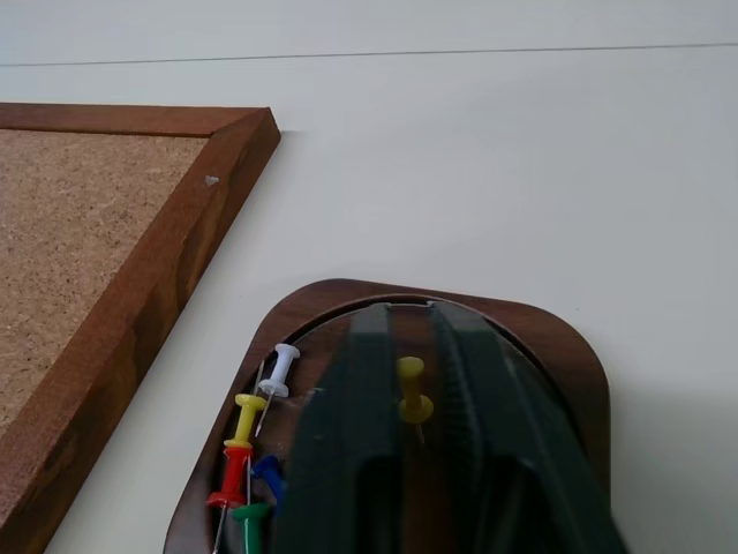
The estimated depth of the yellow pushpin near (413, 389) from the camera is 100 mm.
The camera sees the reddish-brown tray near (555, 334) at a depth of 117 mm.
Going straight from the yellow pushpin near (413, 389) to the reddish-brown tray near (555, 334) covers 44 mm.
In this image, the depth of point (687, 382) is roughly 116 mm.
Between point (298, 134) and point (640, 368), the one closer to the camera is point (640, 368).
